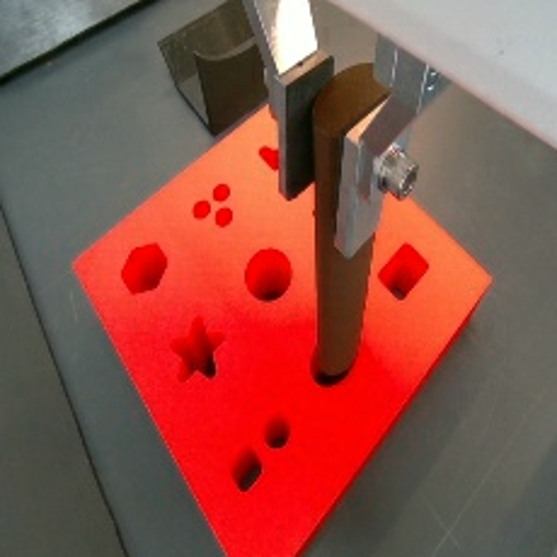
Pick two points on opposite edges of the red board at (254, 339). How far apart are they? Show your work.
Real span ≈ 23.7 cm
Opposite edges: (109, 233), (383, 433)
Span in the image = √((383 − 109)² + (433 − 233)²) = 339 px
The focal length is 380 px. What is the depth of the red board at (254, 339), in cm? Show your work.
Depth = focal length × real span ÷ span in the image = 380 × 23.7 ÷ 339 = 26.6 cm
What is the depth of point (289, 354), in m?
0.26
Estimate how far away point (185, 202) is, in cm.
31.4
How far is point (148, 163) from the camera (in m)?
0.40
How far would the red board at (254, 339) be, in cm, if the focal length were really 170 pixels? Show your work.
Depth = focal length × real span ÷ span in the image = 170 × 23.7 ÷ 339 = 11.9 cm
